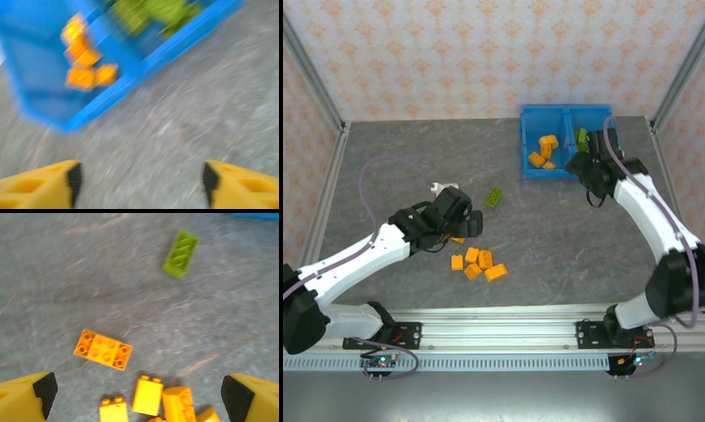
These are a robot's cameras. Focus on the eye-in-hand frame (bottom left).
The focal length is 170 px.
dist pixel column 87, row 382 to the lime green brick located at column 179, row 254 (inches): 8.5
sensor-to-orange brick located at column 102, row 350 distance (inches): 8.2
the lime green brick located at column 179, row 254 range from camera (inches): 9.7
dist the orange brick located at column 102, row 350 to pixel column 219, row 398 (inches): 7.0
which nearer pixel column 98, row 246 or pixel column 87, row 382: pixel column 87, row 382
